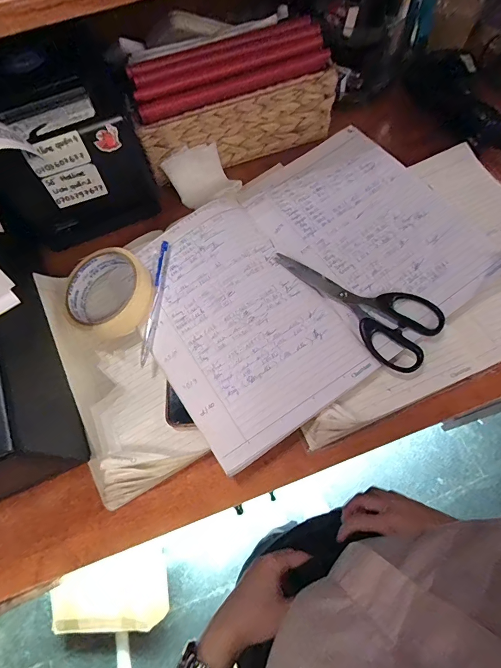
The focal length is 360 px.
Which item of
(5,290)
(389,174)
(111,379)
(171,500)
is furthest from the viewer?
(389,174)

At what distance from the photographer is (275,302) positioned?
350 millimetres

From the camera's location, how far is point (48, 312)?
0.365m

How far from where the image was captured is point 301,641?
22.0 centimetres

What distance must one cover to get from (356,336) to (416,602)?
0.207 m

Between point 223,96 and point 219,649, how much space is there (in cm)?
52.7

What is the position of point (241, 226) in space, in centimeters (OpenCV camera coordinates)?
(-1.0, -11.7, 39.0)

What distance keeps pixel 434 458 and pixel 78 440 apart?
3.888 ft

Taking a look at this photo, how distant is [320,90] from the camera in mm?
409

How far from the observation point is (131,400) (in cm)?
34.8

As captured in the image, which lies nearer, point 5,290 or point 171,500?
point 5,290

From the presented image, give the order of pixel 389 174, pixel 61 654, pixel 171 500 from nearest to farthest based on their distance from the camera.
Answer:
1. pixel 171 500
2. pixel 389 174
3. pixel 61 654

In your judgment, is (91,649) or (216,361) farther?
(91,649)

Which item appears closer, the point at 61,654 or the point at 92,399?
the point at 92,399

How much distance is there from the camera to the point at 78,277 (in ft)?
1.241

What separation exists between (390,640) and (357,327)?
0.768 feet

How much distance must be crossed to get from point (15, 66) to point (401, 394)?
499 mm

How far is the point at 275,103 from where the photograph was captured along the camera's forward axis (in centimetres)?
40.8

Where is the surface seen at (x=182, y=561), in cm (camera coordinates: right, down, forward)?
(-21.1, 70.9, 109.6)

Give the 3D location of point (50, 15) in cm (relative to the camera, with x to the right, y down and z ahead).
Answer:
(-14.6, -23.3, 26.6)

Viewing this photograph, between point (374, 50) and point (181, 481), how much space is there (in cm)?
52.2

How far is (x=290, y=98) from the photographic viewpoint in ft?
1.338

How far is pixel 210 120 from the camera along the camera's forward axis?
0.401 meters
